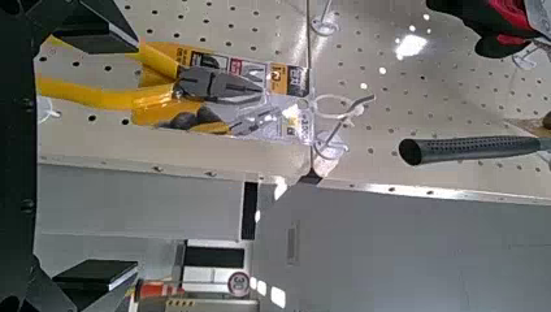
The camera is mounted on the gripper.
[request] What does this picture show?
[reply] It shows yellow-handled pliers in retail packaging against a pale pegboard, with a black textured handle and a red and black item to the right.
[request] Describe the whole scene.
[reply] A pale pegboard with white hooks fills the upper part of the view, with packaged yellow-handled pliers on the left and a black textured handle on the right. A red and black item is partly visible in the top right corner. Below the board are grey surfaces, and black parts of the gripper show along the left edge.
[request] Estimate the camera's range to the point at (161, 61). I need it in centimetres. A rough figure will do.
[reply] 20 centimetres
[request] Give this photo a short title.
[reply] Hand tools on a pale pegboard
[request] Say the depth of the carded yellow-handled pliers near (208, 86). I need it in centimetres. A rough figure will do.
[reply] 20 centimetres
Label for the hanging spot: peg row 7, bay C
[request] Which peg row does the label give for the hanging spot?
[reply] The label gives peg row 7.
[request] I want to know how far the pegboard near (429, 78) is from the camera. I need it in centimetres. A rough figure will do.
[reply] 37 centimetres
